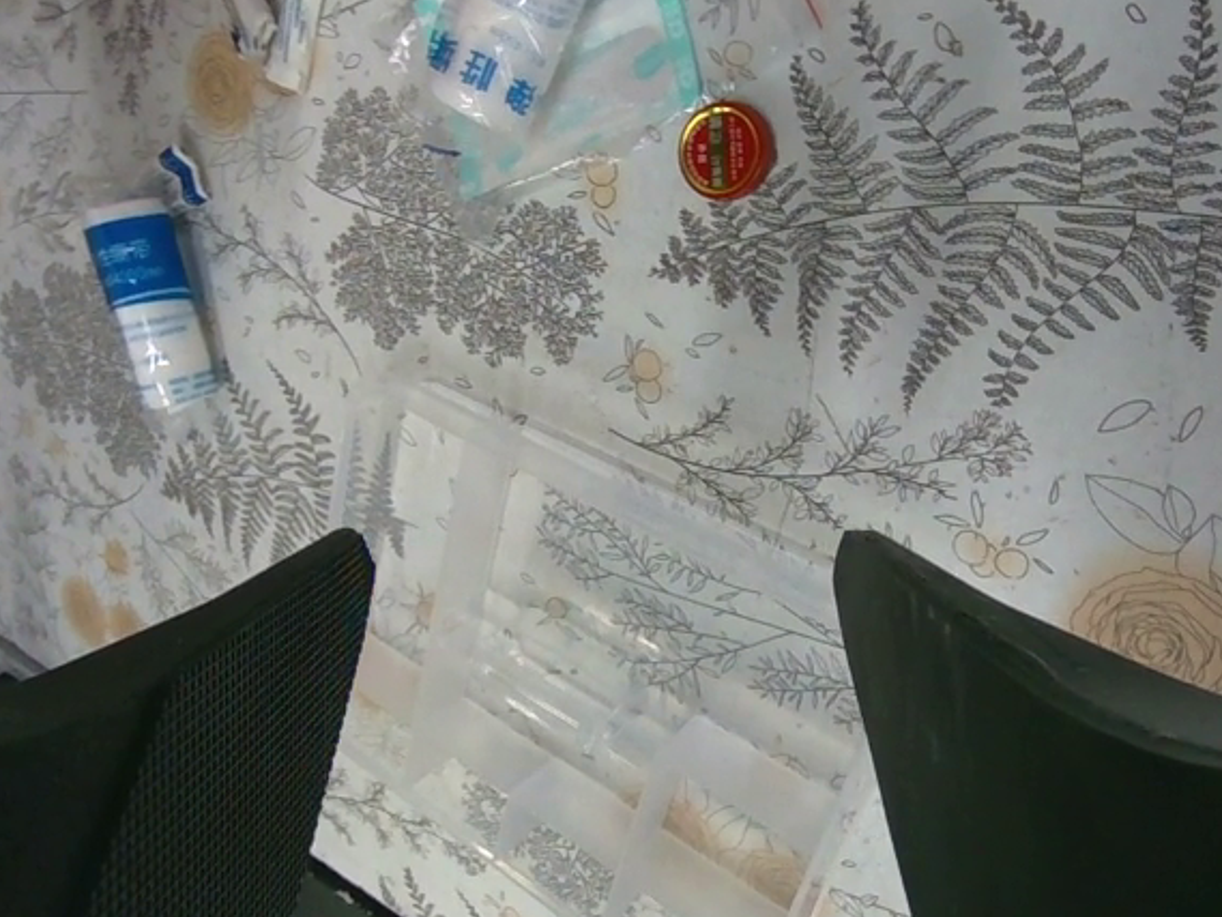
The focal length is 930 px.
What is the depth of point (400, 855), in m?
0.398
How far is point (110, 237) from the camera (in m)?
0.360
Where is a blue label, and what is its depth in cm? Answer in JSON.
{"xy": [134, 248], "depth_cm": 36.1}
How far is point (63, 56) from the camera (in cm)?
41.1
